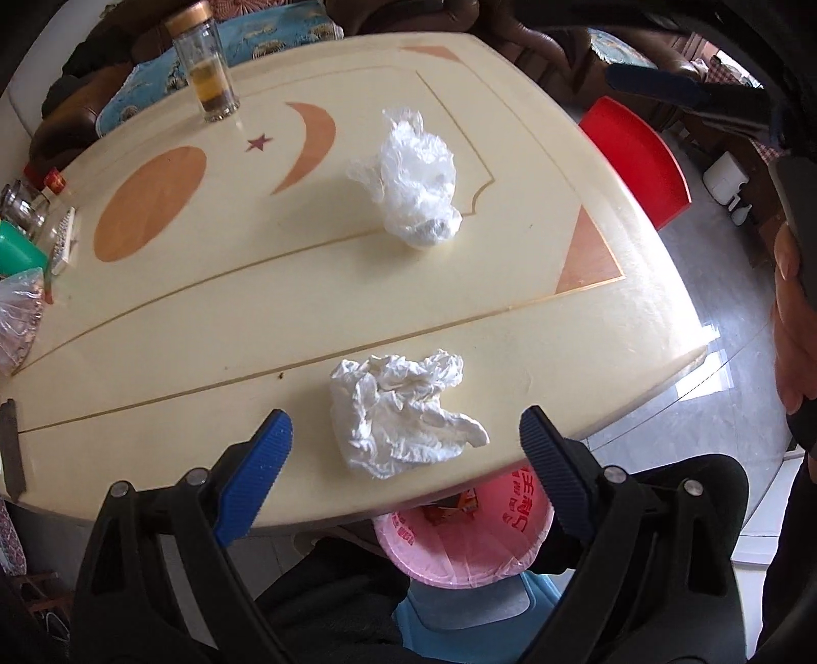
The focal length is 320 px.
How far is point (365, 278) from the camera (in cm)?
25.2
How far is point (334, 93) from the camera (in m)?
0.349
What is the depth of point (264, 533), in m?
0.192
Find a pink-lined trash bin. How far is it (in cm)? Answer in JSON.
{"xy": [465, 537], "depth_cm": 47.7}
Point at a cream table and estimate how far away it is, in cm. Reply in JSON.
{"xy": [215, 307], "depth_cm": 23.7}
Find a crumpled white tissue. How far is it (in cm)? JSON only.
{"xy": [401, 411], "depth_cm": 19.2}
